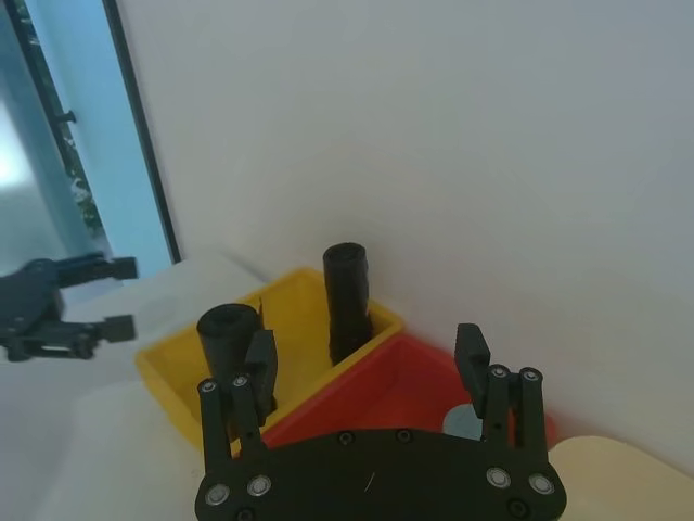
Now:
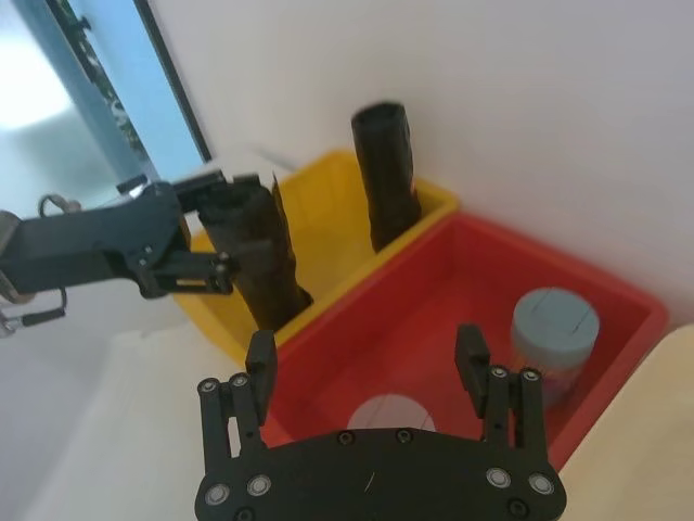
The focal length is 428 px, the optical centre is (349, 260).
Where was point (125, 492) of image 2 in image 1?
out of view
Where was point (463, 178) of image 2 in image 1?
[408, 306]
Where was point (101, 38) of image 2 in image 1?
[84, 130]
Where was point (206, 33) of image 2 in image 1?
[198, 154]
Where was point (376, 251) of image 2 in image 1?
[335, 362]
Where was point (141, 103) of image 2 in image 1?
[112, 191]
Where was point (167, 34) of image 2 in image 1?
[158, 146]
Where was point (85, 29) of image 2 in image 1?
[69, 122]
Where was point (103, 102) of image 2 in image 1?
[64, 177]
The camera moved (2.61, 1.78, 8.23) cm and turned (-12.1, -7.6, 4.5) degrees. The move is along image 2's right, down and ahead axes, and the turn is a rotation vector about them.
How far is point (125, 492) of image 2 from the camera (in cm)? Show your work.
Same point in image 1: out of view, so can't triangulate
Estimated depth ≈ 32.2 cm
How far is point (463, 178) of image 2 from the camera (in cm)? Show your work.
Same point in image 1: (408, 306)
Lens distortion: small
Without the rotation = (408, 306) rotated by (12.1, 7.6, -4.5) degrees = (467, 208)
Parallax in y = 208 − 178 = 30 px
Pixels from centre = 208 − 260 = -52 px
Depth = (focal length × move down − pixels from centre × move ahead) / parallax = (428 × 1.78 − (-52) × 8.23) / 30 = (761.84 − (-427.96)) / 30 = 1189.8 / 30 = 39.7 cm
